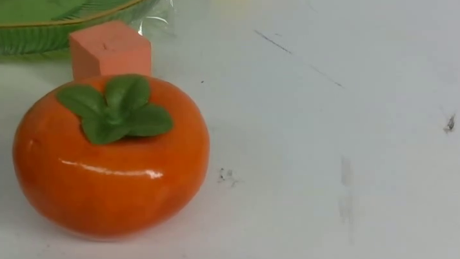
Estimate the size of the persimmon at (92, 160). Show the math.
True span ≈ 8.6 cm
Opposite edges: (16, 177), (208, 135)
Span in pixels = √((208 − 16)² + (177 − 135)²) = 197 px
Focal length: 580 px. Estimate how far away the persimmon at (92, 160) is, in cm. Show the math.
Distance from the camera = focal length × true span / span in pixels = 580 × 8.6 / 197 = 25.3 cm
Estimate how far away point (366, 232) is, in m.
0.29
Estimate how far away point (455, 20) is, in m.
0.47
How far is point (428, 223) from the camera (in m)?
0.30
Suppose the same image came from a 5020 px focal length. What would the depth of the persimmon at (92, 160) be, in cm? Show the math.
Distance from the camera = focal length × true span / span in pixels = 5020 × 8.6 / 197 = 219.1 cm
